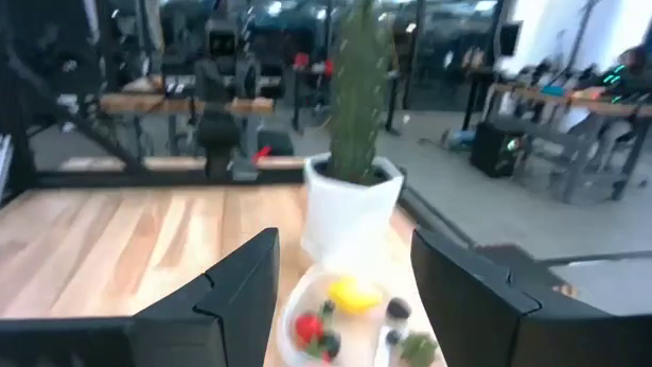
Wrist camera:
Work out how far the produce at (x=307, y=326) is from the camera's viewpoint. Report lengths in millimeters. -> About 357 mm from the camera.
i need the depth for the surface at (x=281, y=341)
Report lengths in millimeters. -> Its depth is about 334 mm.
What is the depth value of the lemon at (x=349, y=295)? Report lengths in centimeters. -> Approximately 40.8 cm.
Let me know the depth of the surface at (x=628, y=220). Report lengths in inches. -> It's roughly 111.2 in from the lens.
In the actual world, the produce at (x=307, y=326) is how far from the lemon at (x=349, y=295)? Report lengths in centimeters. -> Around 7.1 cm.
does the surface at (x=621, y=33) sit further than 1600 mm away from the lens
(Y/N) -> Y
